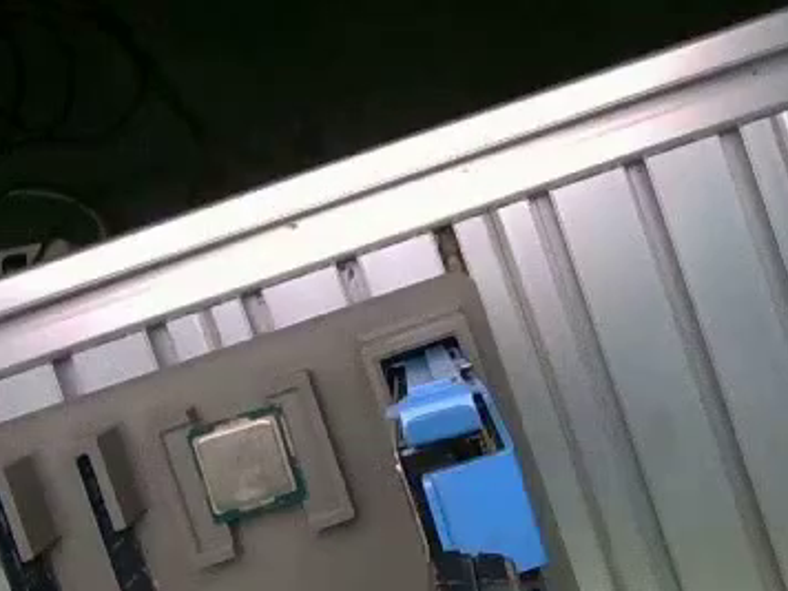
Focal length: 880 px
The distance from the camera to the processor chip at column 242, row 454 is 32.9 cm.
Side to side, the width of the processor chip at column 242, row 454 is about 3.5 cm.
